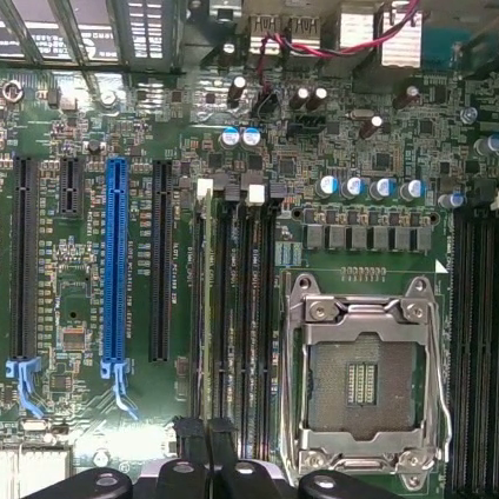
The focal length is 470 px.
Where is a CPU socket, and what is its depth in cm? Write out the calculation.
Pixel: (363, 403)
Opposite edges: (364, 472), (369, 295)
Size in the image = √((369 − 364)² + (472 − 295)²) = 177 px
Physical size ≈ 8.3 cm
Depth = focal length × physical size / size in the image = 470 × 8.3 / 177 = 22.0 cm
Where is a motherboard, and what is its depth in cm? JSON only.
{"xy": [130, 258], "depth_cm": 21.6}
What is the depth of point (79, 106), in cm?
21.3
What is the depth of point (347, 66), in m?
0.208
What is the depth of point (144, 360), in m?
0.217
